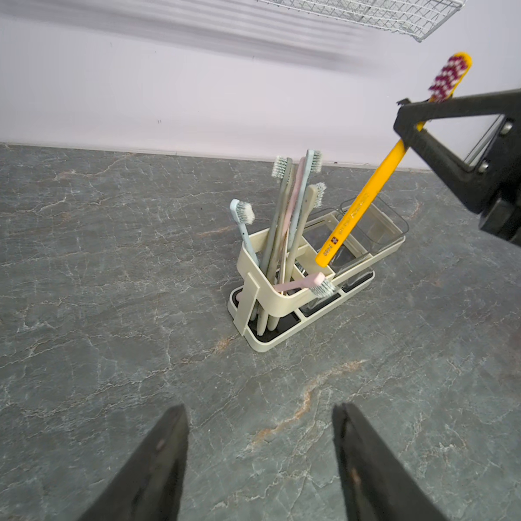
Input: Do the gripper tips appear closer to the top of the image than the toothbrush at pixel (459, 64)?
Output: No.
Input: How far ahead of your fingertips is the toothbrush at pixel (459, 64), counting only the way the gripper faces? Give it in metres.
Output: Roughly 0.137 metres.
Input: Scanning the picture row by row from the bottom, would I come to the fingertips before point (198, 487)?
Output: No.
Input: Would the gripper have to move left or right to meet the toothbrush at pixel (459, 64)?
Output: Hmm, right.
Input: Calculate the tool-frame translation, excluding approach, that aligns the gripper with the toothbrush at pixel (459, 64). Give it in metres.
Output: The gripper should go 0.118 metres right and 0.105 metres up.
